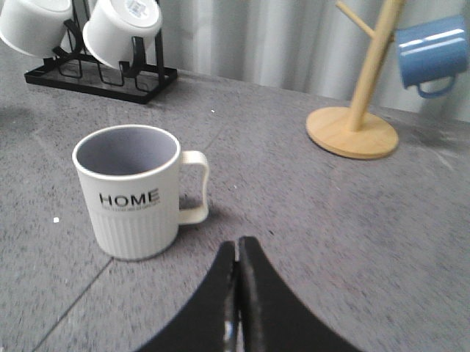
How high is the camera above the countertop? 25.7 cm
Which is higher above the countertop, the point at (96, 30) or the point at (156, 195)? the point at (96, 30)
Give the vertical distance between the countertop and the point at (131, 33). 11.4 cm
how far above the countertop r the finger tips 16.4 cm
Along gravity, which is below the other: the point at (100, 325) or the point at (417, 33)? the point at (100, 325)
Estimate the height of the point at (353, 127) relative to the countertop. 2.0 cm
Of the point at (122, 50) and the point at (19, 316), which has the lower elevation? the point at (19, 316)
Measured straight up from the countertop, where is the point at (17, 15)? 11.9 cm
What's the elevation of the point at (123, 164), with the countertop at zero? 6.3 cm
